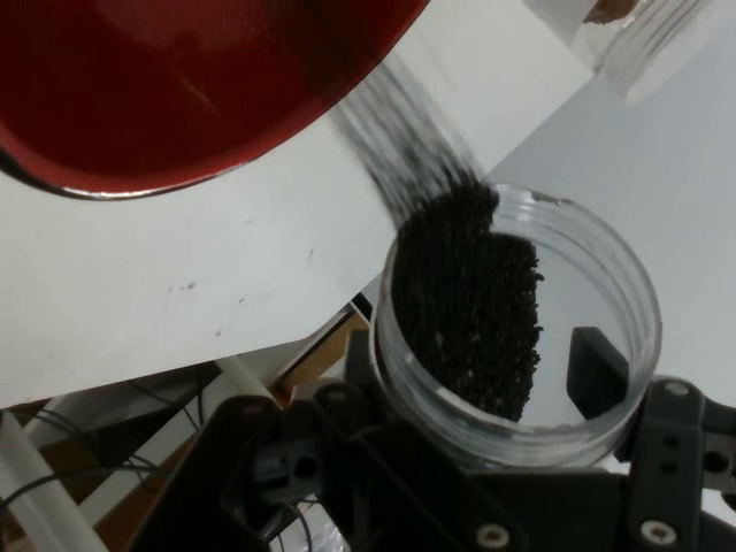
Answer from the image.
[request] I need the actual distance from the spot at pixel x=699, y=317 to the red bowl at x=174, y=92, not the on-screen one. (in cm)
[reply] Just about 92.6cm.
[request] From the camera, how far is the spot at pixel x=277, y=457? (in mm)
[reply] 135mm or so.
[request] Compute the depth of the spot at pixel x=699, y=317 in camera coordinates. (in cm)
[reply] Maybe 97.5cm.
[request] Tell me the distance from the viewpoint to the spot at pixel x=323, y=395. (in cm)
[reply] Estimated at 14.6cm.
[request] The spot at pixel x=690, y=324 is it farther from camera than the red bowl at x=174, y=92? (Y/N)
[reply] Y
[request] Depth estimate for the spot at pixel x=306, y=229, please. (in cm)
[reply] Close to 53.4cm.
